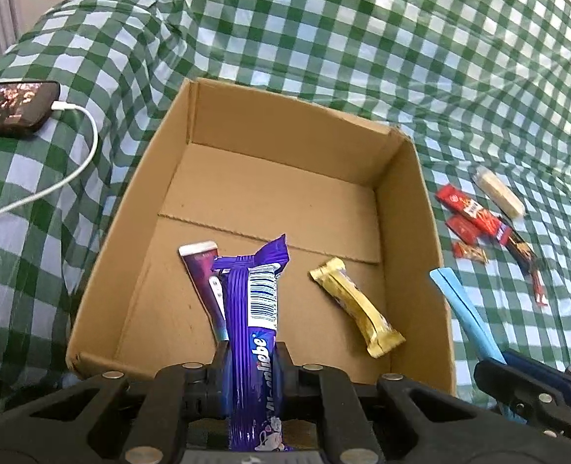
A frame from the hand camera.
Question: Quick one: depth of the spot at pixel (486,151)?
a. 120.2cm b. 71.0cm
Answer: b.

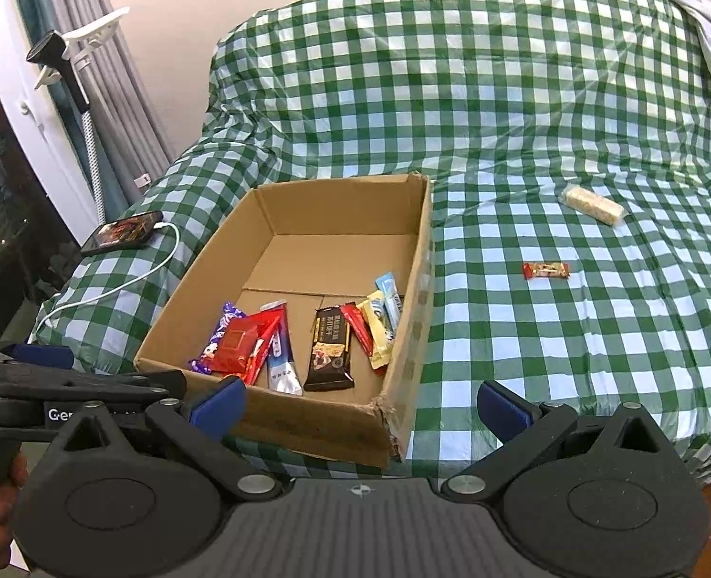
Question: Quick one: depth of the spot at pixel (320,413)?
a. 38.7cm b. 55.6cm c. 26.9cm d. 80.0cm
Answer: c.

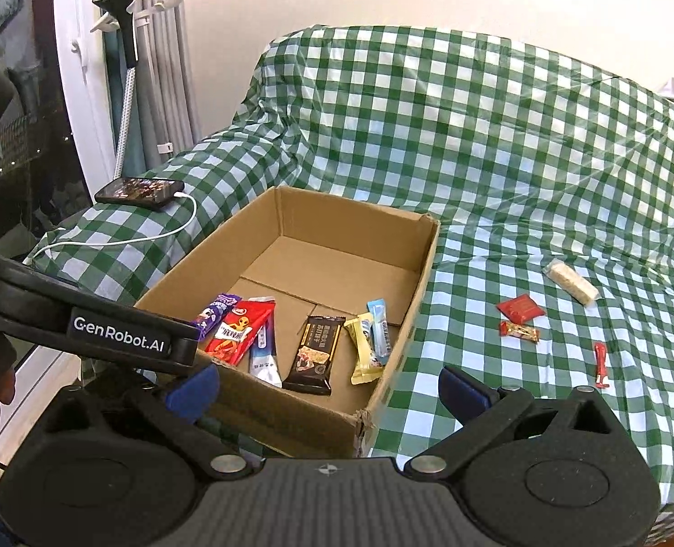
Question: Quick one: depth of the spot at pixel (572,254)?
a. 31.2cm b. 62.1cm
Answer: b.

